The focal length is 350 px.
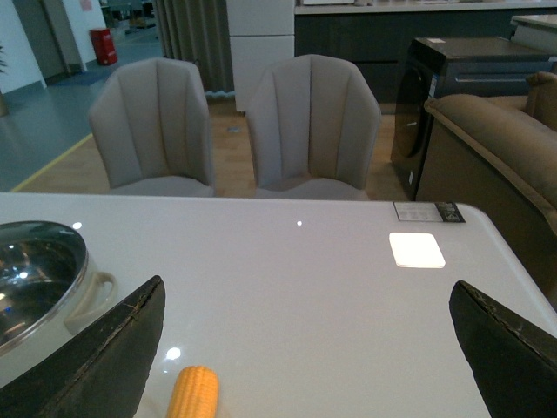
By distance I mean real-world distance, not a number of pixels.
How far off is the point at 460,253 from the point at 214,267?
464mm

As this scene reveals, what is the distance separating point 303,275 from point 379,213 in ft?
0.86

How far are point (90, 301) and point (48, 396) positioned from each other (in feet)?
1.21

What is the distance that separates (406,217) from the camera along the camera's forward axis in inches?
29.57

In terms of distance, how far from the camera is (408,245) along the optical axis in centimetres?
67.7

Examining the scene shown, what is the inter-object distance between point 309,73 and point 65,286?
0.99 m

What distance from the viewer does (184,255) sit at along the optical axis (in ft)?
2.15

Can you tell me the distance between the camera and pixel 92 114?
1.24 metres

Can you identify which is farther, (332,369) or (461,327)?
(332,369)

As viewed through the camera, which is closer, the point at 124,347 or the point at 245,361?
the point at 124,347

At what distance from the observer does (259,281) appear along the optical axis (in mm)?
597

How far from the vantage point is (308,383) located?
0.44 metres

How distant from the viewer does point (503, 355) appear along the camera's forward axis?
0.08 m

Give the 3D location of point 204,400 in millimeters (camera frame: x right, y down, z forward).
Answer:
(-78, 196, 360)

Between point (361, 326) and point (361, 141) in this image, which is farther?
point (361, 141)

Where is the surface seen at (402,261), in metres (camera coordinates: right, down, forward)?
(0.228, 0.090, 0.637)

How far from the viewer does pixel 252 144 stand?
1.23m
